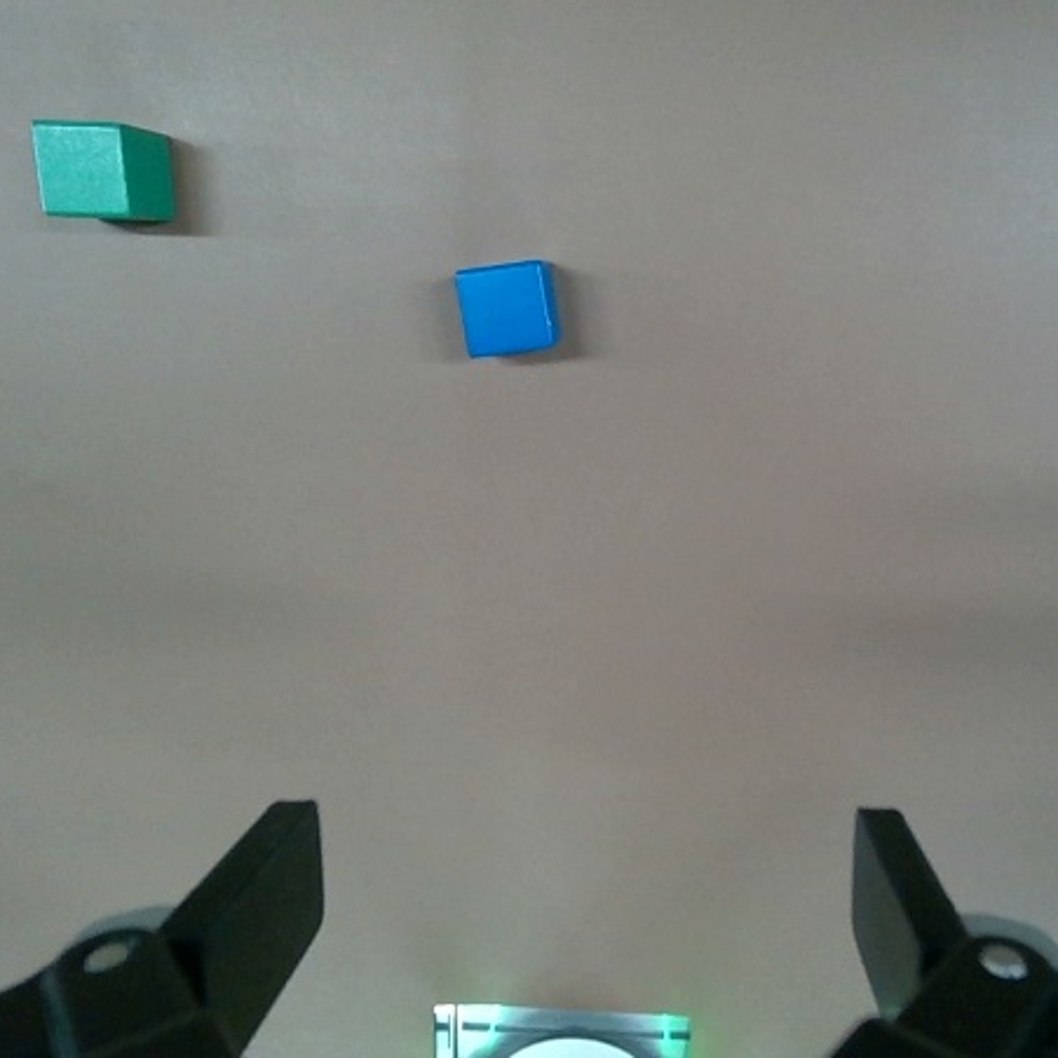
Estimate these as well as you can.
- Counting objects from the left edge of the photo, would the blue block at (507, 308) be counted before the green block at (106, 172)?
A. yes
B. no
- B
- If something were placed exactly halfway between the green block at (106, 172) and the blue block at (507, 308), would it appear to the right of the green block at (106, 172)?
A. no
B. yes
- B
